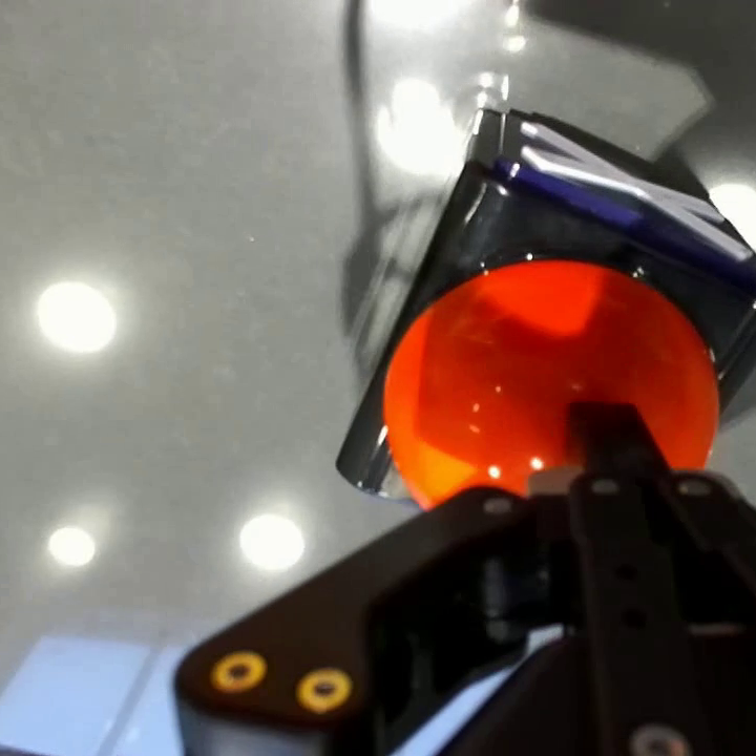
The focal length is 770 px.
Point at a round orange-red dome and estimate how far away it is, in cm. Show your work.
Pixel: (510, 358)
Opposite edges: (383, 399), (709, 350)
Apparent size = √((709 - 383)² + (399 - 350)²) = 330 px
Physical size ≈ 8.1 cm
Distance = focal length × physical size / apparent size = 770 × 8.1 / 330 = 18.9 cm
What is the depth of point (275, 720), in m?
0.082
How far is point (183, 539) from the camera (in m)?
0.360
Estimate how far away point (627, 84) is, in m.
0.249
